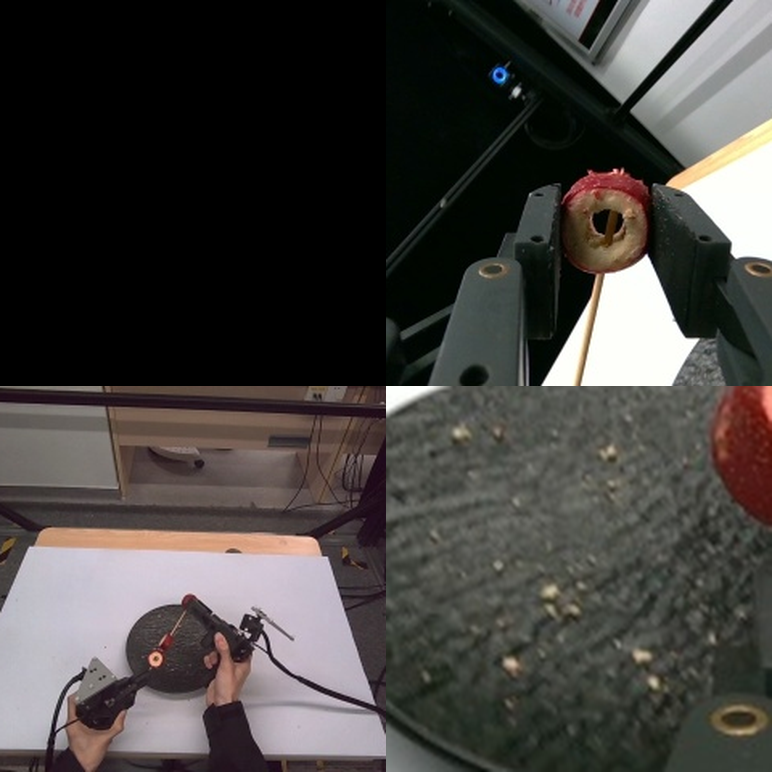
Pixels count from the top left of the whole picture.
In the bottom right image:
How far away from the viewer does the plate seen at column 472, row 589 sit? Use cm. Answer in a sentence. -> I'd estimate 20.1 cm.
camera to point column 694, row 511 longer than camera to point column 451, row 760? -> Yes.
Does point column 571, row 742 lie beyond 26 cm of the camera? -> No.
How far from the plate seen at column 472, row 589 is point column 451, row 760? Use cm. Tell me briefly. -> 6.2 cm or so.
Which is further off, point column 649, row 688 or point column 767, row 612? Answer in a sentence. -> It's point column 649, row 688.
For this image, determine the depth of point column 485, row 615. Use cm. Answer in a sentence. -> The depth is 19.4 cm.
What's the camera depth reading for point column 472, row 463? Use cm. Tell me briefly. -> Estimated at 24.4 cm.
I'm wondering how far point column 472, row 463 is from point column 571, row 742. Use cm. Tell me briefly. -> About 11.9 cm apart.
